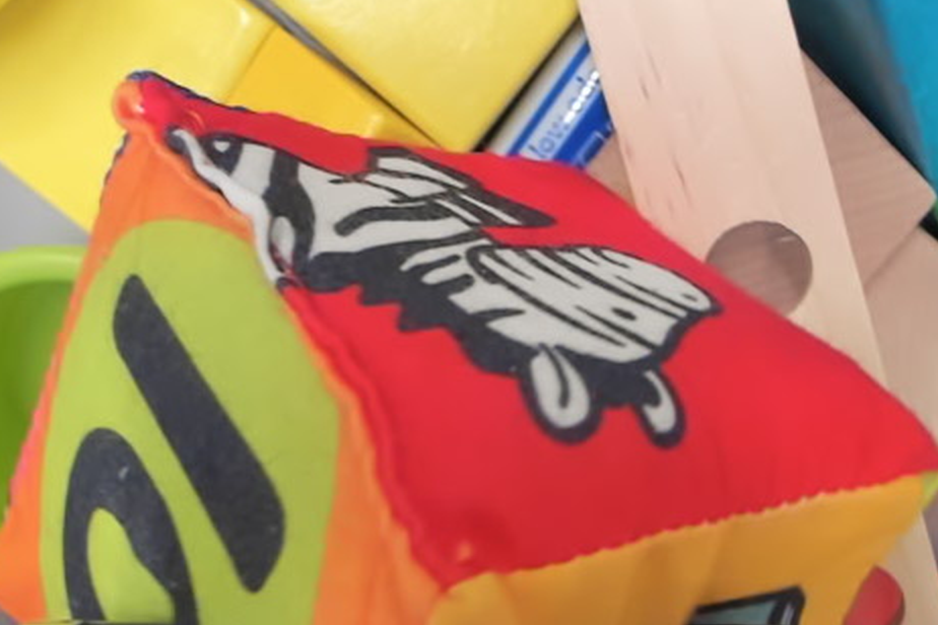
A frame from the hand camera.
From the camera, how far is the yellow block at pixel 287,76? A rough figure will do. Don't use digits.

Sixteen centimetres

